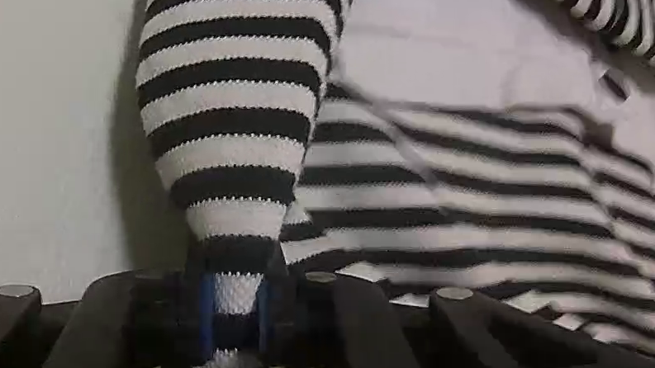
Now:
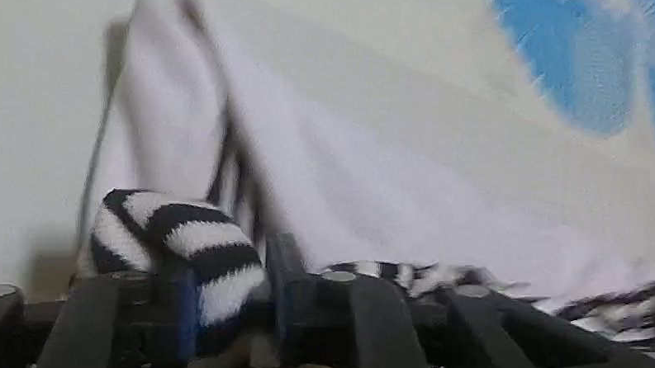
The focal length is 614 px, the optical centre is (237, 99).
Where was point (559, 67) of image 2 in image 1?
out of view
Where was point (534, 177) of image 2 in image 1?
out of view
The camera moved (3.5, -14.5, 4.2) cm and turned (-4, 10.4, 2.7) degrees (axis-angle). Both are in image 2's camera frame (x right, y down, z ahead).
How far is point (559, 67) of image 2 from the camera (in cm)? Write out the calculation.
In image 1: out of view, so can't triangulate
Depth ≈ 44.2 cm
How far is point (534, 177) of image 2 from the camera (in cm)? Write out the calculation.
In image 1: out of view, so can't triangulate
Depth ≈ 37.6 cm
